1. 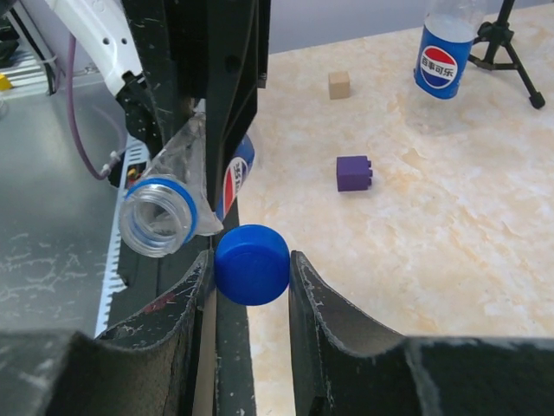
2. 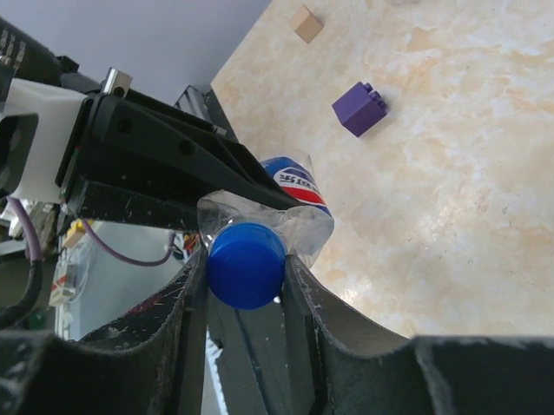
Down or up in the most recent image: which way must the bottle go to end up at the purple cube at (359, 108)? up
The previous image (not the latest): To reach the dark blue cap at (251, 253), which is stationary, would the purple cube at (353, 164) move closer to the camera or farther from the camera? closer
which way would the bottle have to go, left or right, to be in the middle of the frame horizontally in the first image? left
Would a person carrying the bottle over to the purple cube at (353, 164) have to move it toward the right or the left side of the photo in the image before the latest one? left
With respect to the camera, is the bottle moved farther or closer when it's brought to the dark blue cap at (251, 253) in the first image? closer
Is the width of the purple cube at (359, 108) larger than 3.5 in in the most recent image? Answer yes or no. no
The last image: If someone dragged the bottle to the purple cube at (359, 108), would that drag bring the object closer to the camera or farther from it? farther
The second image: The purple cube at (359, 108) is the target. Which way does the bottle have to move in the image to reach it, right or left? right
